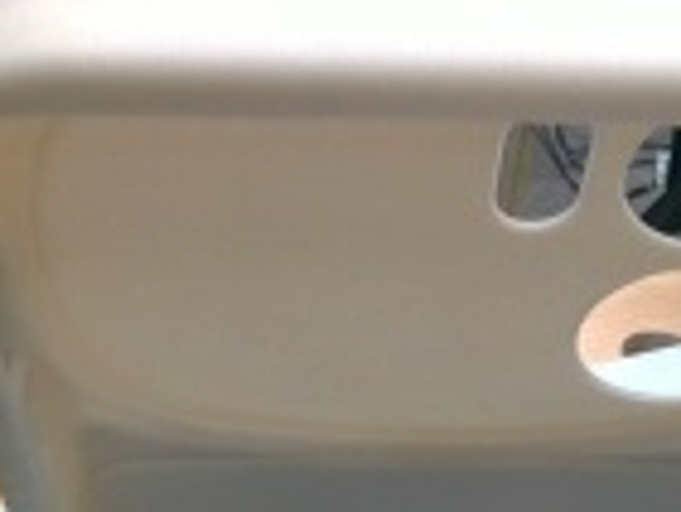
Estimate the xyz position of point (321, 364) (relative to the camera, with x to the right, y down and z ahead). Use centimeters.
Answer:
(-0.2, 0.9, 8.6)

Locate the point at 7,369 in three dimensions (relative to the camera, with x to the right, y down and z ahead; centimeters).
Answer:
(-2.5, 0.8, 7.9)

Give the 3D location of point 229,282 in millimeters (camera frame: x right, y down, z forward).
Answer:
(-8, 2, 80)

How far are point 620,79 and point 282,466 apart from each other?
0.156ft

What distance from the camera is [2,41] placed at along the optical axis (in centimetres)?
6.1

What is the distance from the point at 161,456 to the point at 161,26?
0.043 meters

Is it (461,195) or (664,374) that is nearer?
(461,195)

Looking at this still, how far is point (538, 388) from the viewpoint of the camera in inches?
3.49

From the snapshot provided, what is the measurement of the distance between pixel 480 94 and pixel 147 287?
3.2cm

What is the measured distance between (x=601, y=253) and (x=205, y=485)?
0.040 meters

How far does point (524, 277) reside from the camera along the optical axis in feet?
0.266

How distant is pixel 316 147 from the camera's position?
7.3 cm

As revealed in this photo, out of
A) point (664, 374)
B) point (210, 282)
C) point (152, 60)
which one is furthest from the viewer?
point (664, 374)

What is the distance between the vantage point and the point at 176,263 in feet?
0.259

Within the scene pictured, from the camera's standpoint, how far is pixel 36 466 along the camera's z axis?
0.086 m

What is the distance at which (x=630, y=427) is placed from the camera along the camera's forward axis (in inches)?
3.62

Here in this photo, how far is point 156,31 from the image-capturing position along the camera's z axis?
0.201 feet

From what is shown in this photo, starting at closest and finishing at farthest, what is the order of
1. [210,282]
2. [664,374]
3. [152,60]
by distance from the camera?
[152,60] → [210,282] → [664,374]

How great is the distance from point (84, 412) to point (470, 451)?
0.033m

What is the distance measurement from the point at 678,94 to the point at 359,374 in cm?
3.6

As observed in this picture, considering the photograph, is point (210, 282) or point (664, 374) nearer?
point (210, 282)

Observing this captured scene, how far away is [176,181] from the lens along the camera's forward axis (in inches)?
2.93
